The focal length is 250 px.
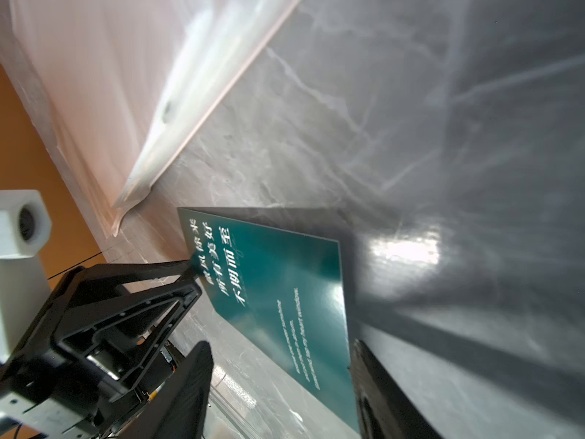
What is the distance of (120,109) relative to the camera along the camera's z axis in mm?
134

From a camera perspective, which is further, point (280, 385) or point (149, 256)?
point (149, 256)

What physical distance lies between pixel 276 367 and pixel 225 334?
0.069 meters

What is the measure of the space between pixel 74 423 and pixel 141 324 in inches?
2.31

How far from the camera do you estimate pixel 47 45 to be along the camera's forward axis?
0.157 metres

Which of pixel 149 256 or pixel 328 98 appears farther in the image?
pixel 149 256

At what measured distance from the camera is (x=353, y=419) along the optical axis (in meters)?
0.142

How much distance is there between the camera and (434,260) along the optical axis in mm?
78

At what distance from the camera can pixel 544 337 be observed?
2.73 inches

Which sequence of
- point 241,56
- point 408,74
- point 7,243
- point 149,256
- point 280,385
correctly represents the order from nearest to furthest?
1. point 408,74
2. point 241,56
3. point 7,243
4. point 280,385
5. point 149,256

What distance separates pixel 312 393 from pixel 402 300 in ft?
0.361

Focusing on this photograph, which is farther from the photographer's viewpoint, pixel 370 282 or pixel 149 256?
pixel 149 256

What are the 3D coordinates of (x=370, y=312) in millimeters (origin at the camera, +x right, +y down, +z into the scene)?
(32, 35, 104)

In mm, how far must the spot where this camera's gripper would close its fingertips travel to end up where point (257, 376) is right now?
154

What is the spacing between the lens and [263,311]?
153 millimetres

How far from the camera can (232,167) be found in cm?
12.0

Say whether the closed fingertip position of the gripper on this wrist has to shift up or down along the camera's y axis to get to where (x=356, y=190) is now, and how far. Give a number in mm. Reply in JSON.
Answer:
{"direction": "up", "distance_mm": 58}

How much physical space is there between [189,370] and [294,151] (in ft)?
0.257

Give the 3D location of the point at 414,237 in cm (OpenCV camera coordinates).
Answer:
(3.8, 0.5, 7.9)

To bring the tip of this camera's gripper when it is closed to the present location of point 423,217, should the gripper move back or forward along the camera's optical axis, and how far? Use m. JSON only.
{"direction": "back", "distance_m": 0.021}

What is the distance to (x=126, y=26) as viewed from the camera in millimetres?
100

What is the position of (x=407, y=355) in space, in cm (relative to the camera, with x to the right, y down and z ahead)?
(4.5, 5.0, 10.1)

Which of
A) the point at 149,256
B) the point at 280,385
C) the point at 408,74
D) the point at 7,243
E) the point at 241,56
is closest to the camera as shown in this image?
the point at 408,74

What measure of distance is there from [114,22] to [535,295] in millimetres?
177

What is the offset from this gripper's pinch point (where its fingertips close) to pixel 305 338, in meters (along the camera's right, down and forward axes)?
(0.011, 0.011, 0.038)

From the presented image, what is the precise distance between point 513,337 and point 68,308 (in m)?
0.228

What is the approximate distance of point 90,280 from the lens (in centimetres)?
17.6
